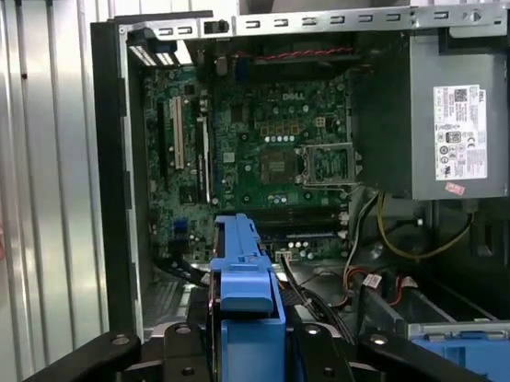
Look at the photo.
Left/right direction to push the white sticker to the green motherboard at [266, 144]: left.
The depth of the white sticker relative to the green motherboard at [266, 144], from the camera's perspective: closer.
